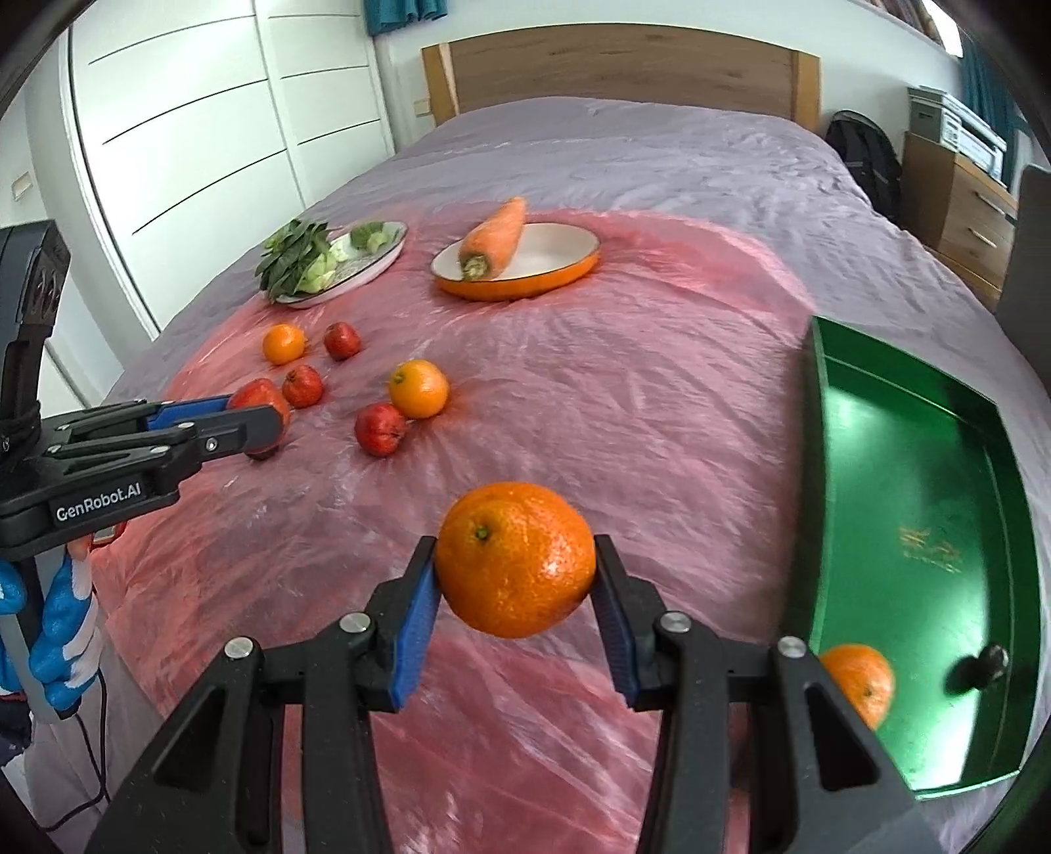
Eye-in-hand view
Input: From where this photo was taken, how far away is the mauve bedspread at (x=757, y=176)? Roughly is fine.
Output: ~61 cm
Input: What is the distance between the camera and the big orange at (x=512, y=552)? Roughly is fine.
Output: ~9 cm
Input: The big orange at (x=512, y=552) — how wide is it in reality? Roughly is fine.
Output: ~4 cm
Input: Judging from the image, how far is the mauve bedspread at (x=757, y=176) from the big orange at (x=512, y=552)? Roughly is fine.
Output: ~94 cm
